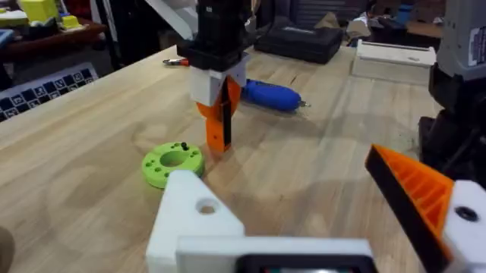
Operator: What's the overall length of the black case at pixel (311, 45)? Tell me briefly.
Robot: From one end to the other, the black case at pixel (311, 45) is roughly 8.6 inches.
